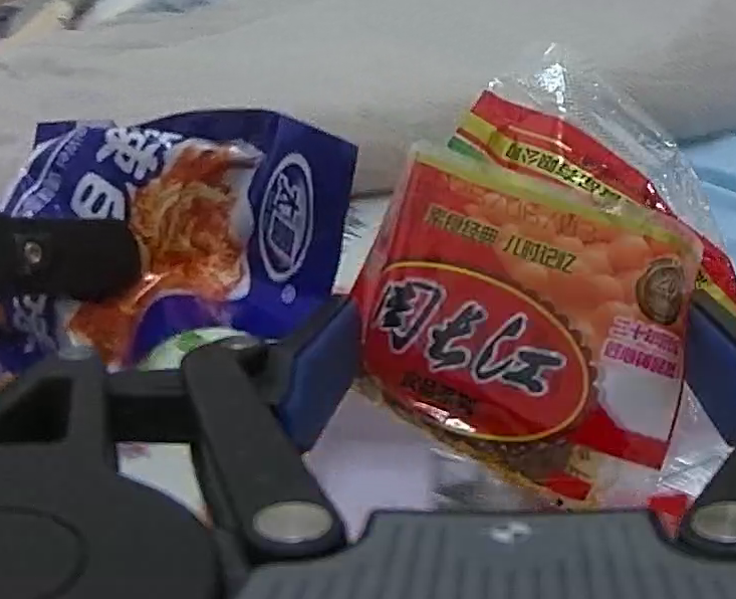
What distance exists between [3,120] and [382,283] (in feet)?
2.51

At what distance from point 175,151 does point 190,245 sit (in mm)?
25

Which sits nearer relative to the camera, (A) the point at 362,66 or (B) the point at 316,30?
(A) the point at 362,66

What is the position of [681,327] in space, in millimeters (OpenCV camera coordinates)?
(54, 6, 122)

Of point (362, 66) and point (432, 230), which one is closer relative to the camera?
point (432, 230)

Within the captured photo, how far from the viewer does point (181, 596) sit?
0.06 metres

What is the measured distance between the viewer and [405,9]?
789 millimetres

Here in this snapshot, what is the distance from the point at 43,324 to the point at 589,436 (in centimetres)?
12.8

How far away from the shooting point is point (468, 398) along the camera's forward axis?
132 millimetres

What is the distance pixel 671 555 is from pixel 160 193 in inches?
6.39

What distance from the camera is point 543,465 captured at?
127 millimetres

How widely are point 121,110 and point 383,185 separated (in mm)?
295

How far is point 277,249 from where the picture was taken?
197 mm

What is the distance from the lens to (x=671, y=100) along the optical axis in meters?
0.65

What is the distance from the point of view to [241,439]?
79mm

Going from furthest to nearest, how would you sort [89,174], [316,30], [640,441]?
[316,30]
[89,174]
[640,441]

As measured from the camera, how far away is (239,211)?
19.2 centimetres

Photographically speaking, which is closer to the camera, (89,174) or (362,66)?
(89,174)

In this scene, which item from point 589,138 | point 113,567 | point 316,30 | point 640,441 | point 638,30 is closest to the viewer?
point 113,567

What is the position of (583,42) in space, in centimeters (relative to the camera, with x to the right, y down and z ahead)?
(21.1, -25.2, 68.2)

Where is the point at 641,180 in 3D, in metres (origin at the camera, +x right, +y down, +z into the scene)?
(0.053, -0.022, 0.136)

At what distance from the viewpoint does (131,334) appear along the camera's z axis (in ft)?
0.57
